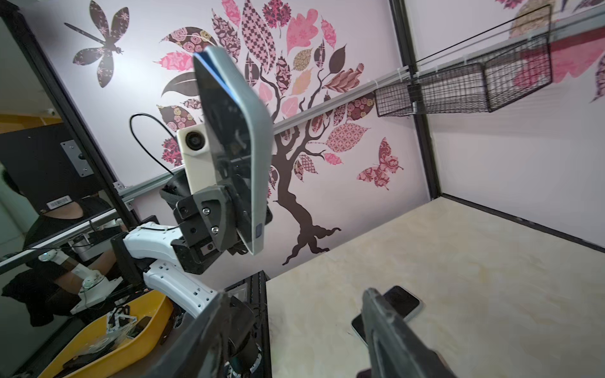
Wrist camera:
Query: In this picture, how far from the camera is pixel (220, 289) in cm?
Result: about 80.2 cm
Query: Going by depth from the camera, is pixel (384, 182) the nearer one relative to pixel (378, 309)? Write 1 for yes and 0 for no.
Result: 0
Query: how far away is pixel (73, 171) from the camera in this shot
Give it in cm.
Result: about 67.2 cm
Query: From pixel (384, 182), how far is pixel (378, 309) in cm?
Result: about 81.6 cm
